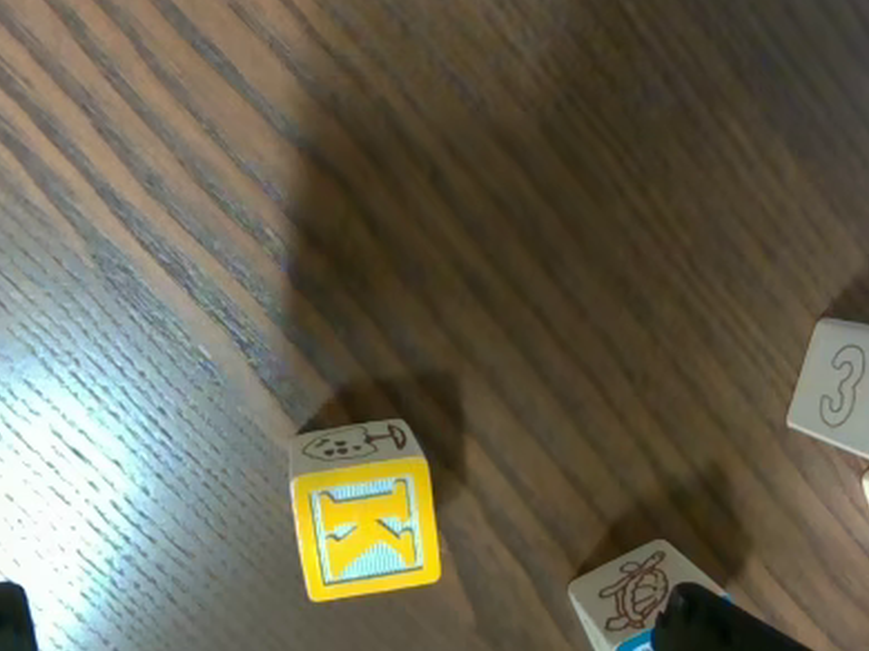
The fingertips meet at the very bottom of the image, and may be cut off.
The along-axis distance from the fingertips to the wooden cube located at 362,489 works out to 0.06 metres.
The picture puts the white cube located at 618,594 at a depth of 0.18 metres.
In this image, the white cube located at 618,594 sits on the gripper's right.
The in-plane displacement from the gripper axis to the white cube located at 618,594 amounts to 0.07 metres right and 0.06 metres down.
